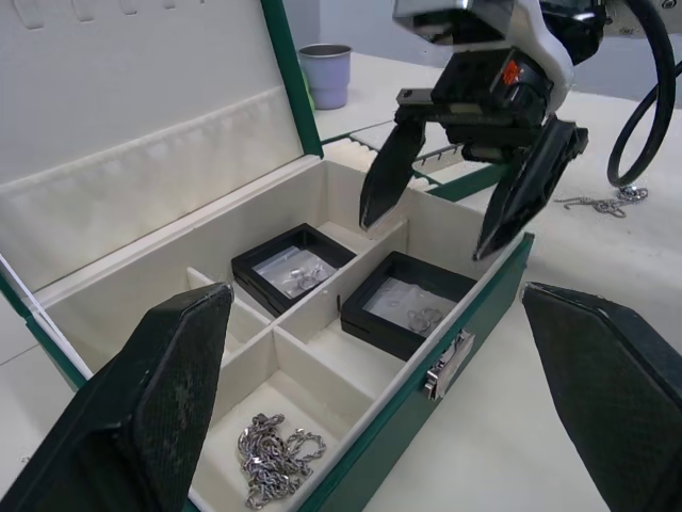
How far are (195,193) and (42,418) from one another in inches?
6.06

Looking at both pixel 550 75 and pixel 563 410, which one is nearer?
pixel 563 410

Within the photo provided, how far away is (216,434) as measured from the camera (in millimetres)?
215

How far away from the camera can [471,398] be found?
229 mm

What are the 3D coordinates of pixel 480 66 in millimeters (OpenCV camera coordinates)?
(68, -92, 200)

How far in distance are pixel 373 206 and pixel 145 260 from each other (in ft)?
0.45

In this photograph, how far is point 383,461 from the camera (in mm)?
180

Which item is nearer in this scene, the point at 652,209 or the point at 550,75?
the point at 550,75

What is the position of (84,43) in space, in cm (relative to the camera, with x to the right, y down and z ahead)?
(-13.4, -11.3, 21.8)

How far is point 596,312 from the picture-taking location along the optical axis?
7.5cm

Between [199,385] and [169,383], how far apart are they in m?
0.01

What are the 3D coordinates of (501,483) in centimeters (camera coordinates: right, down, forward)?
(7.5, 10.5, 19.2)

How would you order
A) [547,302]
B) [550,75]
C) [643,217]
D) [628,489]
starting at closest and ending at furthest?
[628,489]
[547,302]
[550,75]
[643,217]

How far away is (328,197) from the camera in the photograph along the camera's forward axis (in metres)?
0.35

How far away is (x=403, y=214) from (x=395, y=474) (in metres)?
0.17

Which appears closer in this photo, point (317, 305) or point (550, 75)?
point (550, 75)

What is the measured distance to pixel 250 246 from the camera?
0.30 m

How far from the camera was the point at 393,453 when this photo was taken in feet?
0.62

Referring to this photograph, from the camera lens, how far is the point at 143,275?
0.800ft

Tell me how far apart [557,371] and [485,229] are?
0.389ft

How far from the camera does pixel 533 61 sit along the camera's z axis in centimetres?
19.3

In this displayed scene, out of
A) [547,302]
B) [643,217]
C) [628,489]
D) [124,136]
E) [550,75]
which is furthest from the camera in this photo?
[643,217]

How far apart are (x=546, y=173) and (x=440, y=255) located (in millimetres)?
123
